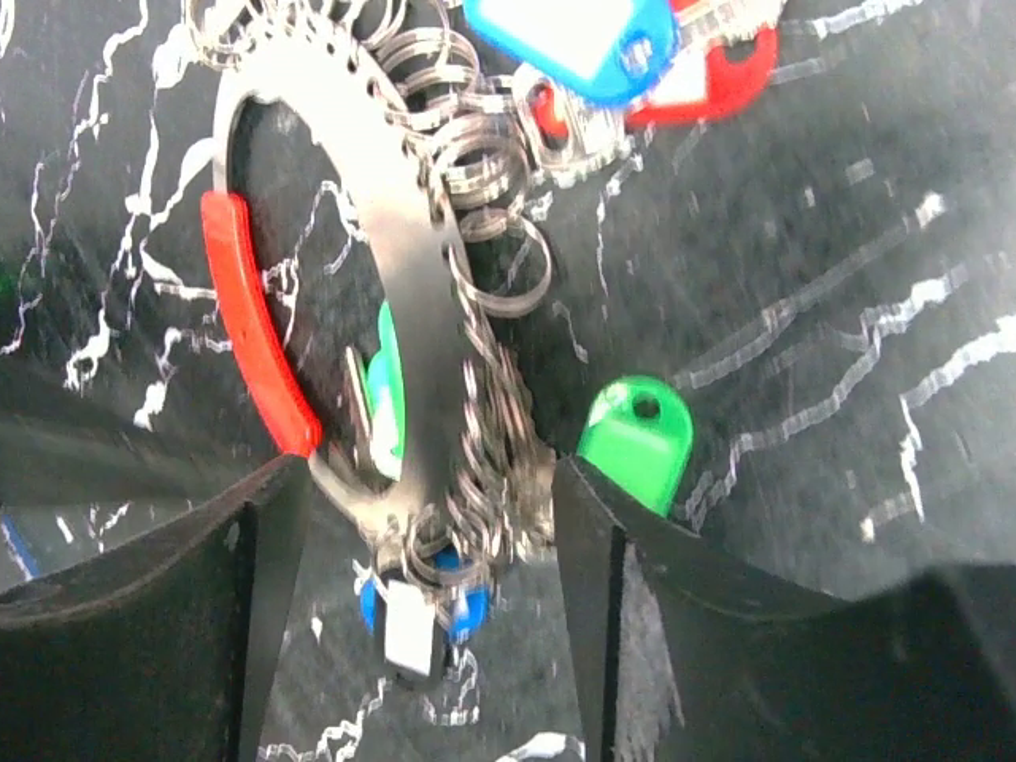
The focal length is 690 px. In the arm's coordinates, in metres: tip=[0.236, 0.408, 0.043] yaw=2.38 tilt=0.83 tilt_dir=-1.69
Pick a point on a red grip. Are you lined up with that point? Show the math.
Red grip: pixel (226, 218)
Going straight down, the gripper lands at: (456, 454)
Error right in the image ≈ -0.079 m
Error up in the image ≈ 0.054 m
Image right, in the arm's axes = (cos(yaw), sin(yaw)) = (cos(2.38), sin(2.38)) = (-0.724, 0.690)
Image up, in the arm's axes = (-sin(yaw), cos(yaw)) = (-0.690, -0.724)
Move = error right × image right + error up × image up = -0.079 × (-0.724, 0.690) + 0.054 × (-0.690, -0.724) = (0.020, -0.094) m
Target = tip + move = (0.236, 0.408) + (0.020, -0.094) = (0.256, 0.314) m
Length of the move = √(0.020² + (-0.094)²) = 0.096 m
Lined up (within 0.02 m)? 0.096 ≥ 0.02, so no
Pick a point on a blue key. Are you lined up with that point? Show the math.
Blue key: pixel (599, 43)
Going straight down, the gripper lands at: (456, 454)
Error right in the image ≈ 0.029 m
Error up in the image ≈ 0.086 m
Image right, in the arm's axes = (cos(yaw), sin(yaw)) = (cos(2.38), sin(2.38)) = (-0.724, 0.690)
Image up, in the arm's axes = (-sin(yaw), cos(yaw)) = (-0.690, -0.724)
Move = error right × image right + error up × image up = 0.029 × (-0.724, 0.690) + 0.086 × (-0.690, -0.724) = (-0.080, -0.042) m
Target = tip + move = (0.236, 0.408) + (-0.080, -0.042) = (0.156, 0.366) m
Length of the move = √((-0.080)² + (-0.042)²) = 0.090 m
Lined up (within 0.02 m)? 0.090 ≥ 0.02, so no
